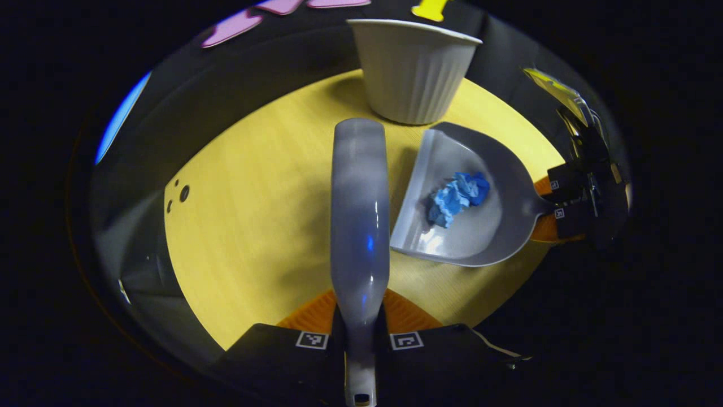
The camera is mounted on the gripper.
i need the depth for the surface at x=441, y=315
Answer in inches. -> About 7.2in
depth from camera for the surface at x=236, y=178
Answer in inches. -> About 10.5in
The surface at x=235, y=212 — depth, in inches? -> About 9.6in
